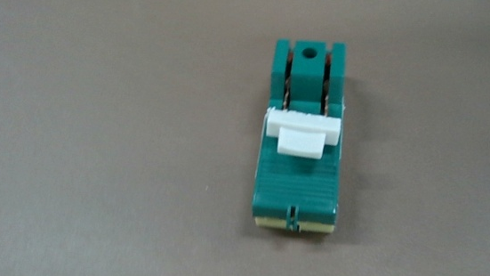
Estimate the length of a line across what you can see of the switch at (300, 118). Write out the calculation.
True size ≈ 10.9 cm
Opposite edges: (292, 231), (307, 41)
Apparent size = √((307 - 292)² + (231 - 41)²) = 191 px
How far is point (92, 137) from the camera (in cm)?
23.1
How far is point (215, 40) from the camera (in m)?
0.271
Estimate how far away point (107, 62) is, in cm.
26.4
